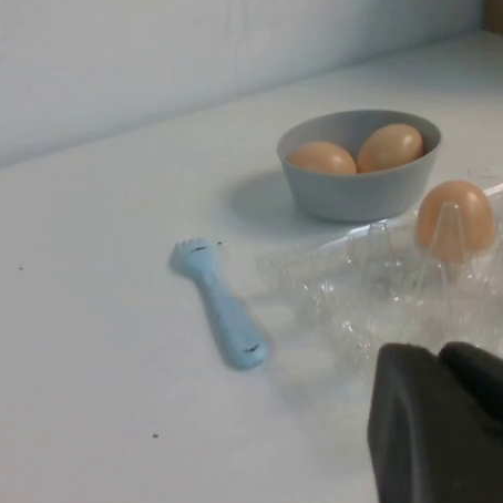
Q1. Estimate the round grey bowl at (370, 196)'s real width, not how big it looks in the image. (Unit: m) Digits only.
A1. 0.110

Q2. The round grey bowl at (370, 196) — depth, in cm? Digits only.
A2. 50.1

